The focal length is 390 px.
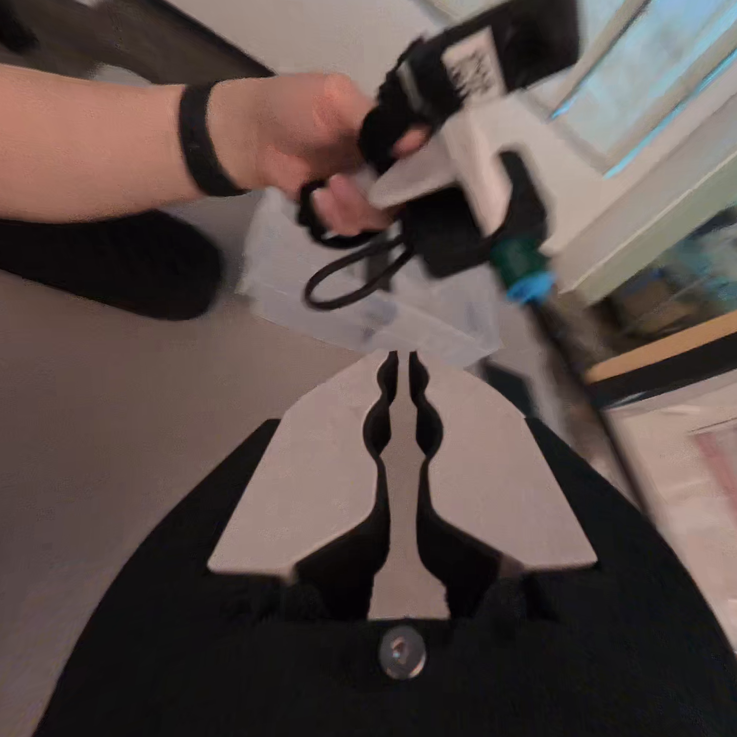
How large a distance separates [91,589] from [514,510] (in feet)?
0.949

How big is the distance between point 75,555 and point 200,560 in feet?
0.855

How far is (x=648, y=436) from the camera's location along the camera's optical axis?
37.5cm

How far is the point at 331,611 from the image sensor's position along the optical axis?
12.12 inches

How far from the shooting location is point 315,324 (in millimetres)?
445

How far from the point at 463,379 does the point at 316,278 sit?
0.512 ft

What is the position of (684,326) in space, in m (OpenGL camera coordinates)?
(2.916, 0.378, -3.331)

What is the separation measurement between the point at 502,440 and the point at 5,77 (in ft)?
1.278

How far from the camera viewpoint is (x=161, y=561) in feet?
0.224

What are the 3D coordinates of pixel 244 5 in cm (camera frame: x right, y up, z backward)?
(-62.3, 190.1, -220.2)

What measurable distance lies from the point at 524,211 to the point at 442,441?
0.127 m

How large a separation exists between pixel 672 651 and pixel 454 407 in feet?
0.195

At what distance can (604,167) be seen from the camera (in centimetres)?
289.4

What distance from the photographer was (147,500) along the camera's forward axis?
0.297 meters

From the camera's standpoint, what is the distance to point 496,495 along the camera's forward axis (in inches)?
2.89

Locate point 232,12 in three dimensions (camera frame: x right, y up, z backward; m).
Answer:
(-0.693, 1.879, -2.226)

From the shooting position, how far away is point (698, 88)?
242.2 centimetres

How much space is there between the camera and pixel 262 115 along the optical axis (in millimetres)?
244
